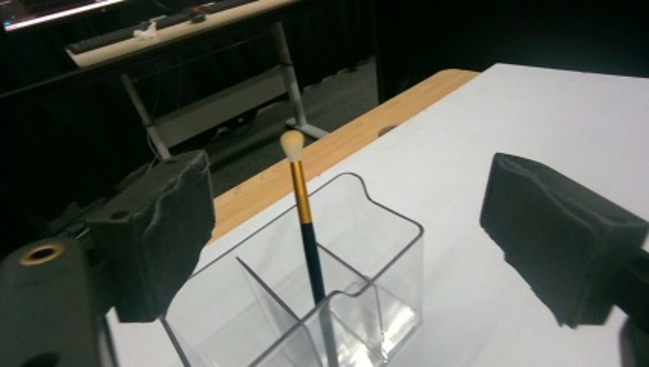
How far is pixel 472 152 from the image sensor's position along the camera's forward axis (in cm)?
37.7

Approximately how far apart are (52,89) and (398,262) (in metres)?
0.974

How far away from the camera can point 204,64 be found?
1816mm

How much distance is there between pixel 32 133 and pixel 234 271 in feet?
5.836

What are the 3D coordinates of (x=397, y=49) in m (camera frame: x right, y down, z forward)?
(0.308, -0.569, 1.404)

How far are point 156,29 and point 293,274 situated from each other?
1287mm

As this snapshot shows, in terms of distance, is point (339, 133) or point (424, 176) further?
point (339, 133)

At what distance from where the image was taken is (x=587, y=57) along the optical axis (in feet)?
2.582

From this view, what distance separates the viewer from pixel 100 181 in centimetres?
168.0

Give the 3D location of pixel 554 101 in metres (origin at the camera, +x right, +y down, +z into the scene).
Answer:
(0.301, -0.108, 0.431)

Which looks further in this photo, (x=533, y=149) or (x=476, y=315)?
(x=533, y=149)

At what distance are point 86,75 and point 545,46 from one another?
3.902 ft

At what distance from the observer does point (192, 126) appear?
1.655 meters

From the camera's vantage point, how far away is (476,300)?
0.234m

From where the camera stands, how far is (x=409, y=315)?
20.8 cm

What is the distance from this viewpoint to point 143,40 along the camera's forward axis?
106.0 cm

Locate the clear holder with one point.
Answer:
(383,259)

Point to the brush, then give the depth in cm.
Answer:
(305, 222), 18.6 cm
